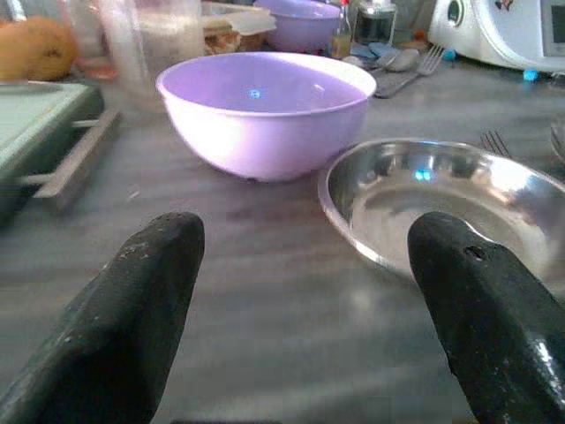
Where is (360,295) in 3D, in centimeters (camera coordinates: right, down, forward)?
(3.6, 3.9, 16.3)

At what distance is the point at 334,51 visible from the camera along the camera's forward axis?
1.627 feet

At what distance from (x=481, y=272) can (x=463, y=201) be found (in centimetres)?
16.9

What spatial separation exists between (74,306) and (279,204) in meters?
0.163

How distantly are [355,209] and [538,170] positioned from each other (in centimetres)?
15.8

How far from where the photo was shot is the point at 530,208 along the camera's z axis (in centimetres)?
20.0

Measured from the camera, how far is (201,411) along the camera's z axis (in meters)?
0.123

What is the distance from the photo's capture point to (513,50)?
0.447 m

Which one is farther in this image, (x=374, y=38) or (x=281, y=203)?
(x=374, y=38)

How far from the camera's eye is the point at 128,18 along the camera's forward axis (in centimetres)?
29.5

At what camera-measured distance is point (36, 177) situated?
21.7 cm

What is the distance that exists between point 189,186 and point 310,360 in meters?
0.141

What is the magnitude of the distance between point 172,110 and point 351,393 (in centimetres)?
16.9

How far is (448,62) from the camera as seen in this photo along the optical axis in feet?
1.678

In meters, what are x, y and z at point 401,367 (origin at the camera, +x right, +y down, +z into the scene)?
(0.046, 0.060, 0.137)

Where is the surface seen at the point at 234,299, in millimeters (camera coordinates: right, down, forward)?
(-21, 40, 160)

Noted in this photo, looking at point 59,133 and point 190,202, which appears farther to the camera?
point 59,133

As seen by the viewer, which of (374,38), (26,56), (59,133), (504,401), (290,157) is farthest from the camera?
(374,38)

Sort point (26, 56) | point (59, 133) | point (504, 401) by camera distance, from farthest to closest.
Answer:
point (26, 56) > point (59, 133) > point (504, 401)

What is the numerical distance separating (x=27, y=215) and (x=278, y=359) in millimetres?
169

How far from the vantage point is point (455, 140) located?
300 millimetres

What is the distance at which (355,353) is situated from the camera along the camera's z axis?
0.460ft
